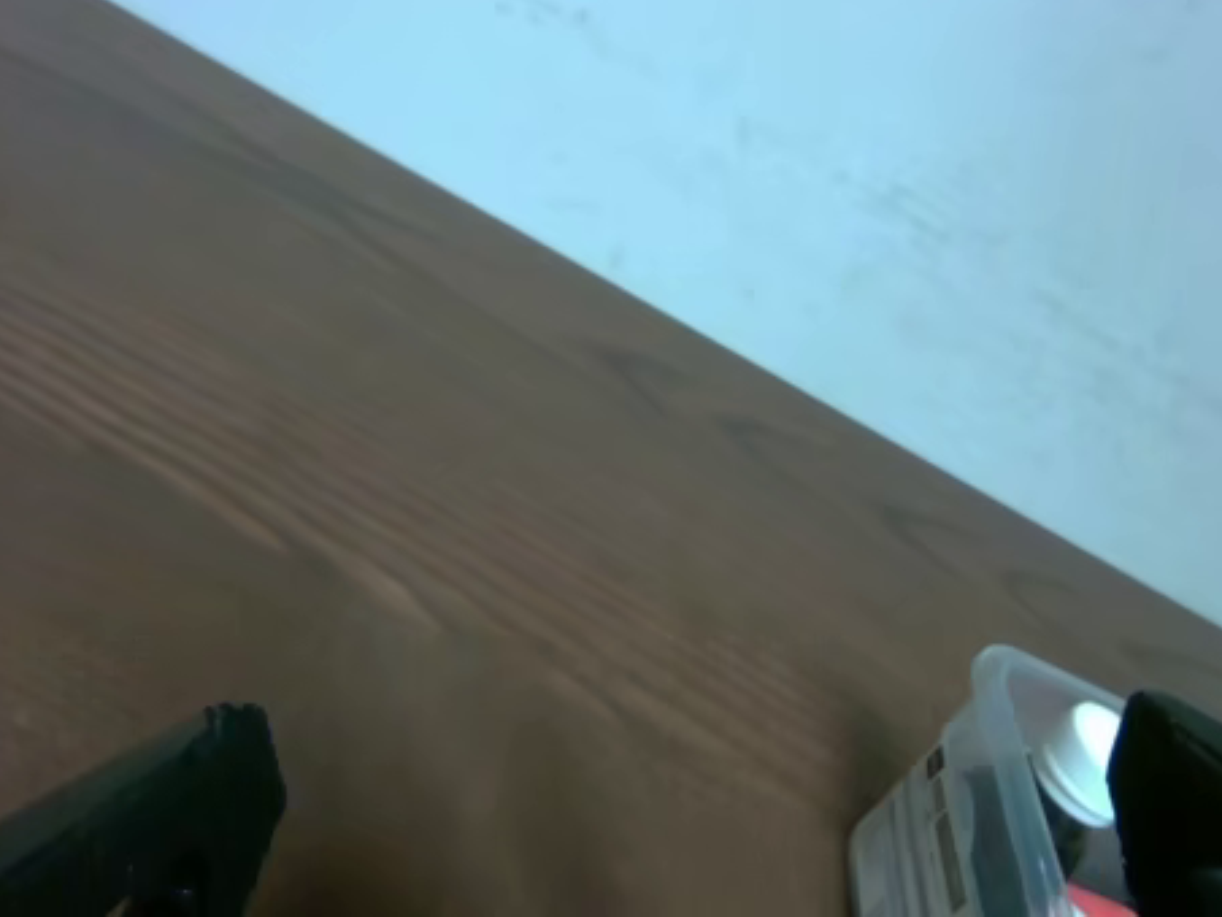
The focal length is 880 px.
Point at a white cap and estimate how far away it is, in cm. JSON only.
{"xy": [1074, 756], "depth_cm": 25.3}
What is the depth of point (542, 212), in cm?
59.9
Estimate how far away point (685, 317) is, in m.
0.62
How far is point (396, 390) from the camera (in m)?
0.41
